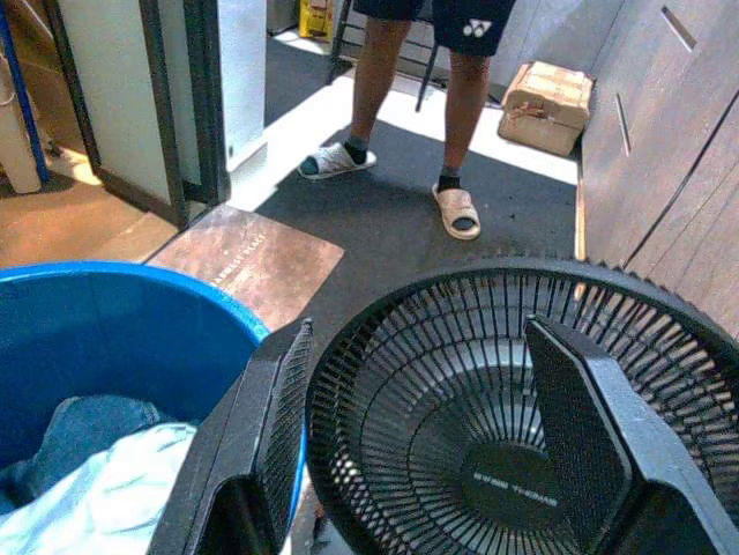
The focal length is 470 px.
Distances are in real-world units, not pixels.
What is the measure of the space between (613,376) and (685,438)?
0.278m

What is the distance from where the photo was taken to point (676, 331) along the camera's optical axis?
0.273 meters

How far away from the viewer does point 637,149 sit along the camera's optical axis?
43.60 inches

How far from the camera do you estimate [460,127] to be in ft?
4.191

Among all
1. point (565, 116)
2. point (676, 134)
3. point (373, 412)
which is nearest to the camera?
point (373, 412)

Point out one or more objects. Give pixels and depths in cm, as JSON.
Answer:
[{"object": "fan", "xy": [508, 394], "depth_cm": 32.7}]

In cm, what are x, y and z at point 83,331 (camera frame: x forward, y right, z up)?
(40.4, -24.4, -4.9)

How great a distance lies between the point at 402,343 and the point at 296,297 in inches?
29.45

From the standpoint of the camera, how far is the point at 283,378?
0.278ft

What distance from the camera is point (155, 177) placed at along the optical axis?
3.696 ft

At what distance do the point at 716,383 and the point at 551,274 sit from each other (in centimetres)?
11.5

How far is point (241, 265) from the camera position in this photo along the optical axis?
1113mm

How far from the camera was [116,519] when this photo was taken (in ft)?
1.059

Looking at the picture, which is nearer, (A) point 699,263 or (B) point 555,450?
(B) point 555,450

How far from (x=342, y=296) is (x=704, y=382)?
0.851 metres

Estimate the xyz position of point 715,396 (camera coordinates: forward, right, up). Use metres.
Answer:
(0.278, 0.203, -0.072)

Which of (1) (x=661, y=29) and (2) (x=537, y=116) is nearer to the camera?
(1) (x=661, y=29)

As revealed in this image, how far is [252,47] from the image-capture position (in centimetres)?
115.5
